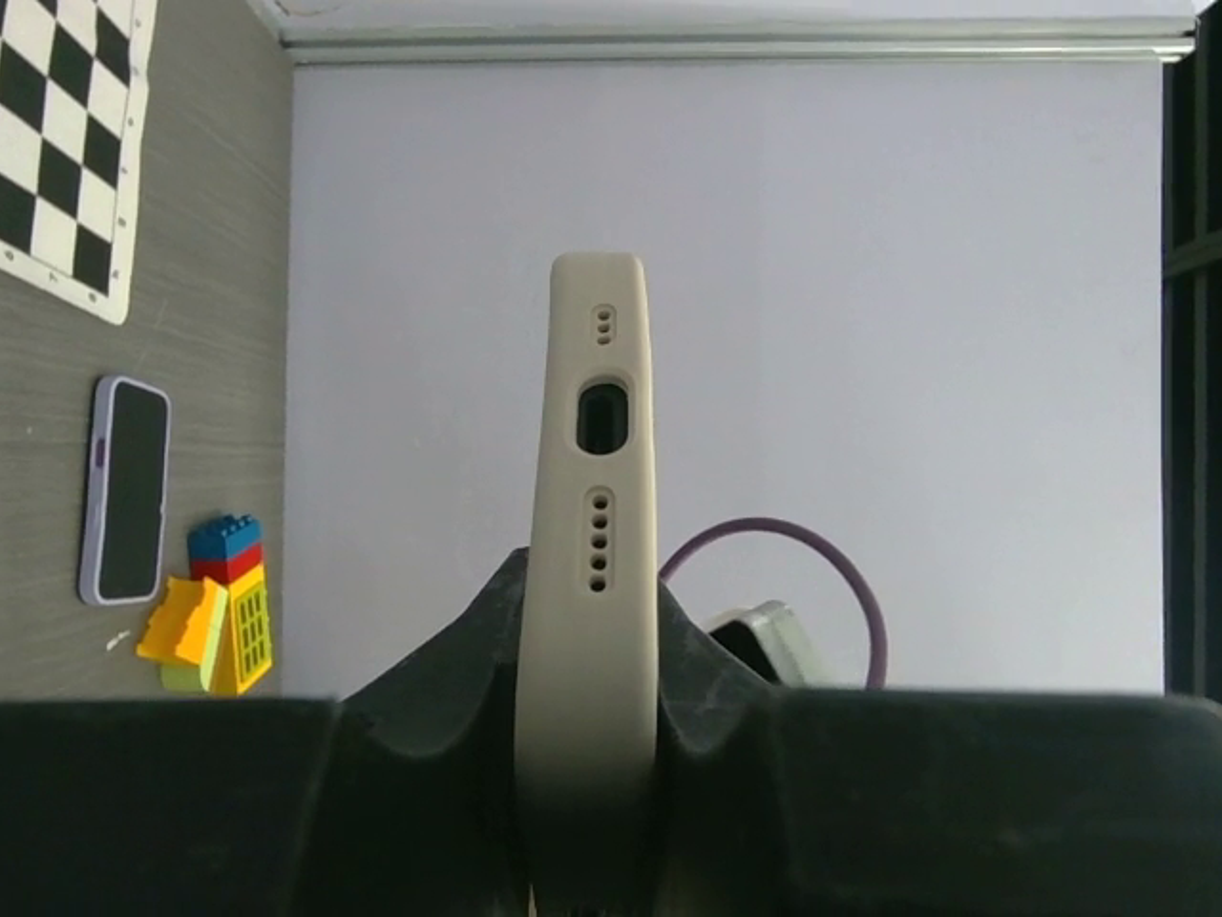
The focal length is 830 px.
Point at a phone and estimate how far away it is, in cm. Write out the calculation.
Position in the image: (130, 440)
Edges: (117, 602), (134, 381)
Apparent size = √((134 - 117)² + (602 - 381)²) = 222 px
Actual size ≈ 15.1 cm
Distance = focal length × actual size / apparent size = 830 × 15.1 / 222 = 56.5 cm
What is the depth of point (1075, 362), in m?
0.87
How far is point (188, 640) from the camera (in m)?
0.61
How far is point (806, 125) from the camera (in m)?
0.88
